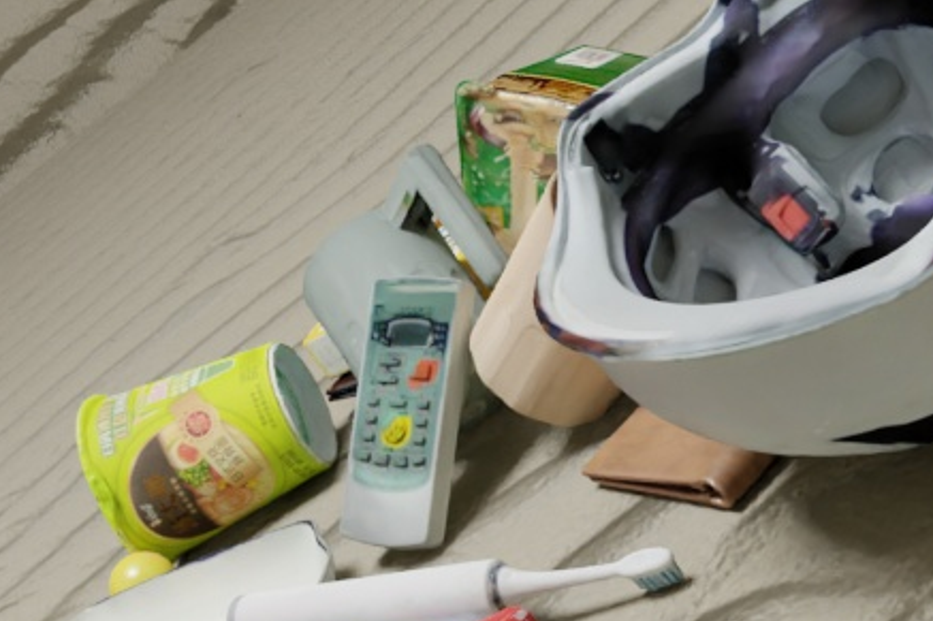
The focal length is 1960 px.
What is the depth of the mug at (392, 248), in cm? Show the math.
Edges: (417, 145), (473, 422)
Physical span ≈ 14.9 cm
Span in pixels = sqrt((473 - 417)^2 + (422 - 145)^2) = 283 px
Depth = focal length * physical span / span in pixels = 1960 * 14.9 / 283 = 103.2 cm
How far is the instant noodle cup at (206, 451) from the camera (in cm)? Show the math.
Edges: (90, 491), (331, 417)
Physical span ≈ 14.7 cm
Span in pixels = sqrt((331 - 90)^2 + (491 - 417)^2) = 252 px
Depth = focal length * physical span / span in pixels = 1960 * 14.7 / 252 = 114.3 cm
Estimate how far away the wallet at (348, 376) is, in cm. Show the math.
Edges: (305, 339), (483, 410)
Physical span ≈ 11.5 cm
Span in pixels = sqrt((483 - 305)^2 + (410 - 339)^2) = 192 px
Depth = focal length * physical span / span in pixels = 1960 * 11.5 / 192 = 117.4 cm
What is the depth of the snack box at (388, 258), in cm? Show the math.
Edges: (333, 346), (446, 246)
Physical span ≈ 8.9 cm
Span in pixels = sqrt((446 - 333)^2 + (346 - 246)^2) = 151 px
Depth = focal length * physical span / span in pixels = 1960 * 8.9 / 151 = 115.5 cm
